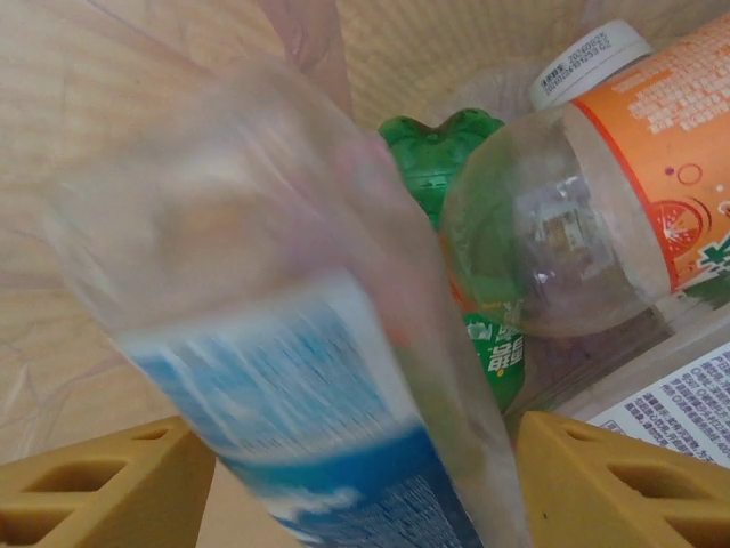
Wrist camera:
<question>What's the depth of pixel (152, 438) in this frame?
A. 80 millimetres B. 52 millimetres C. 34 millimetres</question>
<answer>A. 80 millimetres</answer>
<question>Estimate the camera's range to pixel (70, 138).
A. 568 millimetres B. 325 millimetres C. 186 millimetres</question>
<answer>B. 325 millimetres</answer>
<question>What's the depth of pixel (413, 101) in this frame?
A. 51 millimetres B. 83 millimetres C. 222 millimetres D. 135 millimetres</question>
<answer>C. 222 millimetres</answer>
